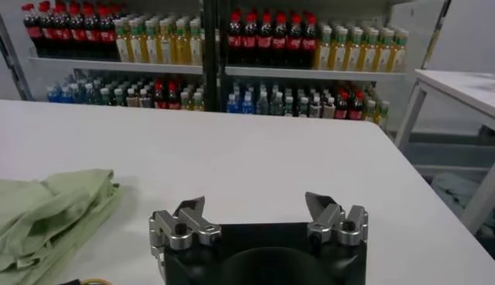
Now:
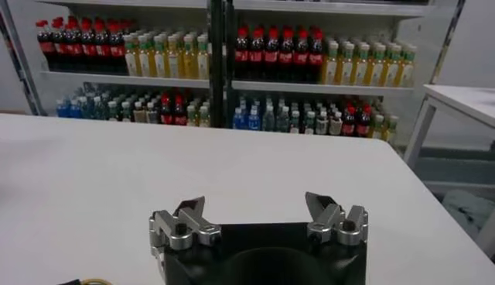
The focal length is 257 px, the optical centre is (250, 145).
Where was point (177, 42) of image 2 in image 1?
[169, 27]
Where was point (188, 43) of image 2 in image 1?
[180, 28]
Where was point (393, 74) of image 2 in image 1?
[385, 59]
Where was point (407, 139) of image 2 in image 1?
[397, 125]
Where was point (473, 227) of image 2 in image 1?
[459, 207]
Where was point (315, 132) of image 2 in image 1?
[308, 117]
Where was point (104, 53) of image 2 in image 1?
[94, 39]
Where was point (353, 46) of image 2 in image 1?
[346, 30]
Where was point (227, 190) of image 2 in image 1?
[221, 170]
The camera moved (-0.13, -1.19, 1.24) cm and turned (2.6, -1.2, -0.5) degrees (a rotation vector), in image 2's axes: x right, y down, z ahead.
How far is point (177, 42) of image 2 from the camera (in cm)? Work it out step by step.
In image 1: (169, 27)
Lens distortion: small
Without the rotation = (169, 27) rotated by (-2.6, 1.2, 0.5) degrees = (177, 41)
Disparity in y = 41 - 42 = -1 px, too small to triangulate
Depth ≈ 123.8 cm
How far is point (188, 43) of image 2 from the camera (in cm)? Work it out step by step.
In image 1: (180, 28)
Lens distortion: small
Without the rotation = (180, 28) rotated by (-2.6, 1.2, 0.5) degrees = (188, 42)
Disparity in y = 42 - 43 = -1 px, too small to triangulate
Depth ≈ 122.7 cm
